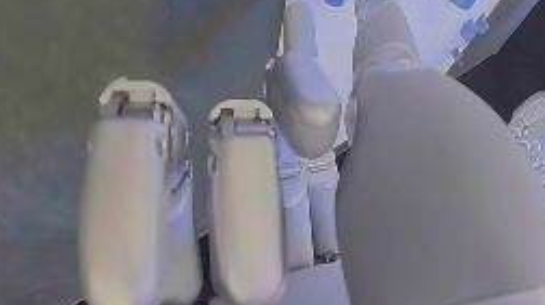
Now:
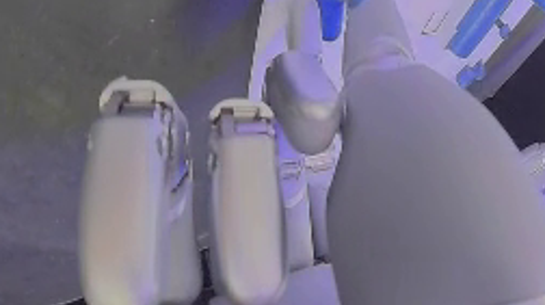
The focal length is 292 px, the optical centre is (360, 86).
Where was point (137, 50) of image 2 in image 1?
[181, 29]
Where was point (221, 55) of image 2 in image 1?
[253, 25]
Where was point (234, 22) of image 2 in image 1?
out of view
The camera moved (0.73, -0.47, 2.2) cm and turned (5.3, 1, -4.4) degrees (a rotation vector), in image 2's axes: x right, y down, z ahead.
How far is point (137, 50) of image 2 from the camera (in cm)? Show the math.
Same point in image 1: (181, 29)
Lens distortion: too large to triangulate
Estimated depth ~ 9.9 cm
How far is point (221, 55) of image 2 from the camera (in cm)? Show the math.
Same point in image 1: (253, 25)
Lens distortion: too large to triangulate
Estimated depth ~ 13.1 cm
